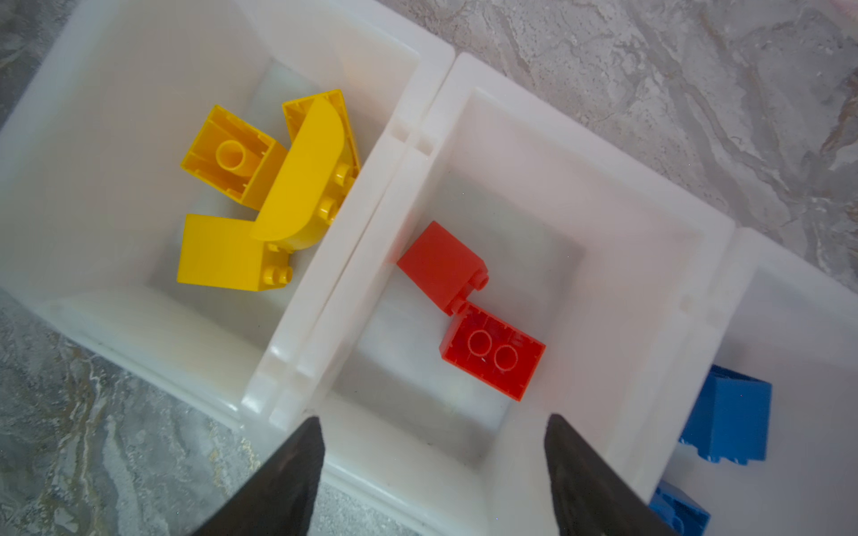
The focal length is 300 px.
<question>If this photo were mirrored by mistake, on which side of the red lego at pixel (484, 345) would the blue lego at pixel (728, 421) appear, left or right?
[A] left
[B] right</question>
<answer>[A]</answer>
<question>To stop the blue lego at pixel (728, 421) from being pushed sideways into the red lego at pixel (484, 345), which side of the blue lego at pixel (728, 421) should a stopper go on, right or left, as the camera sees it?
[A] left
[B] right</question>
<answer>[A]</answer>
